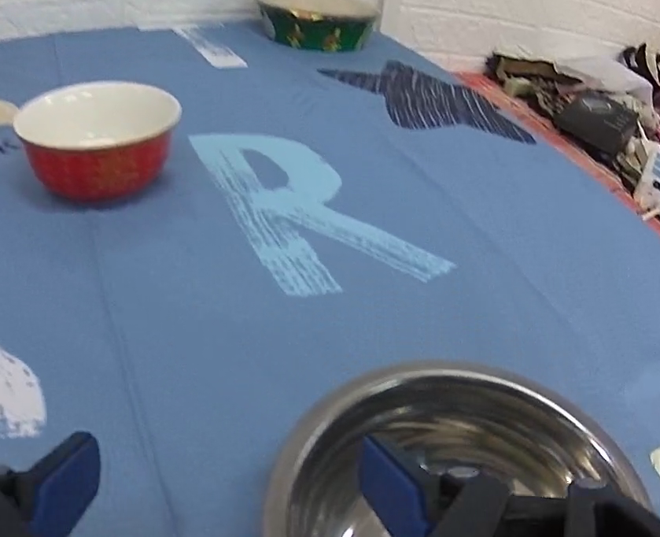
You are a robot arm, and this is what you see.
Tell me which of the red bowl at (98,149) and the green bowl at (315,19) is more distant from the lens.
the green bowl

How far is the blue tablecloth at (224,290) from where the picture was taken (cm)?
30.9cm

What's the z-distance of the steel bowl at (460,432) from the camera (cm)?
22.5cm

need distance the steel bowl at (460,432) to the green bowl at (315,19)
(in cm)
56.7cm

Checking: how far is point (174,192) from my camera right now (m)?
0.379m

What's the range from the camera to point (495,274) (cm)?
36.3cm

